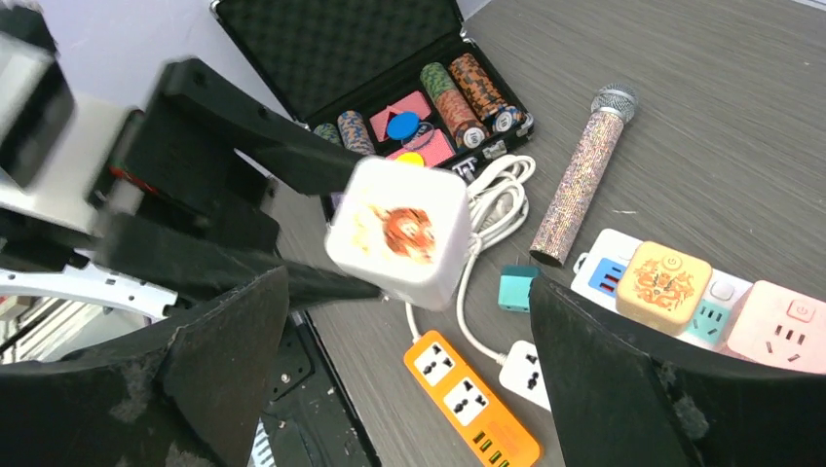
In pixel coordinates, is x of the white plastic power strip at <600, 267> minus x of the pink plug at <775, 338> negative or positive? negative
Suppose the frame gets spun around a half turn. Would the white plastic power strip at <600, 267> then be to the right or left of the white cube socket at <396, 242>? left
Seen from the camera, would moving rightward make the gripper's sideways miss of the pink plug at <775, 338> worse? no
Cropping in from just one edge, from which edge, bottom or top, would the white plastic power strip at <600, 267> survive longer than the pink plug at <775, 338>? bottom
